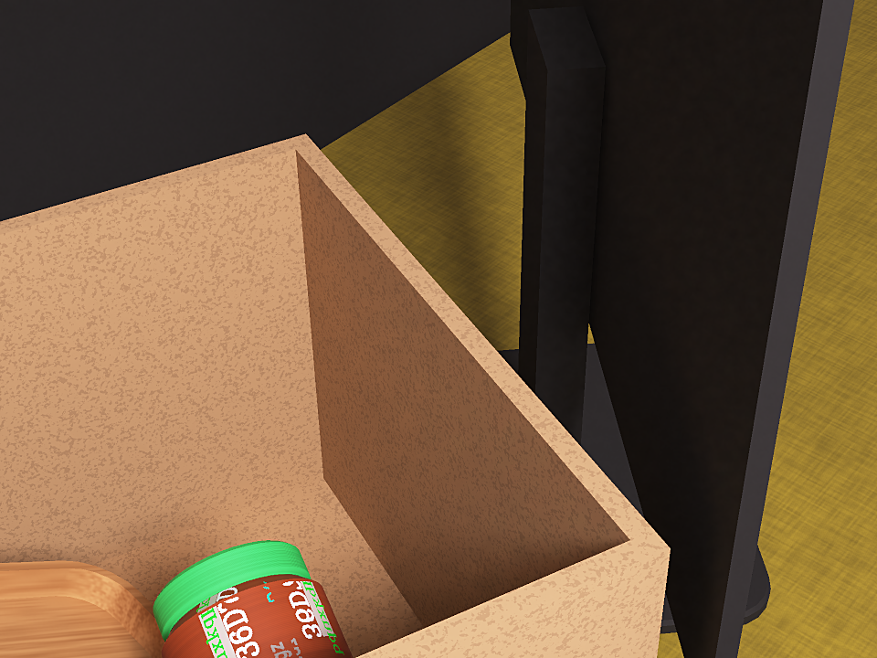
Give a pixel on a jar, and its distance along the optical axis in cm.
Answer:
(248,608), 56.1 cm

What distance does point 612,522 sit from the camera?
0.524 m

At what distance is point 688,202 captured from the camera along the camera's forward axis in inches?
20.60

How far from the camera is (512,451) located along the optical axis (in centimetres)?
58.5

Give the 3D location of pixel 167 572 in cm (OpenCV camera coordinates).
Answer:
(-14.2, 12.8, 79.3)

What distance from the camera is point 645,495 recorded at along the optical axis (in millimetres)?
635

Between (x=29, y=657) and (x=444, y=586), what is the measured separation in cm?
19.5

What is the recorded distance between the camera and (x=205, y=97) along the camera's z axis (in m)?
1.397

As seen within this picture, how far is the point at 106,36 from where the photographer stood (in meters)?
1.273

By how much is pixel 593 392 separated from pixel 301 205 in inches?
9.63

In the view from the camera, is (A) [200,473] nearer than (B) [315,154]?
No

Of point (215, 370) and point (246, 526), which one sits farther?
point (246, 526)

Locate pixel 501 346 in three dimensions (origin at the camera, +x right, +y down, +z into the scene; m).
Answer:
(0.039, 0.011, 0.936)

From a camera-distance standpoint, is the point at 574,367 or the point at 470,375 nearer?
the point at 470,375

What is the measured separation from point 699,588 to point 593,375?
0.356 meters

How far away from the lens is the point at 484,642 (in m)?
0.491

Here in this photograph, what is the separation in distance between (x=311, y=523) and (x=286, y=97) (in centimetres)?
75.0

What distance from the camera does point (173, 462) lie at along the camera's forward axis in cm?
78.4
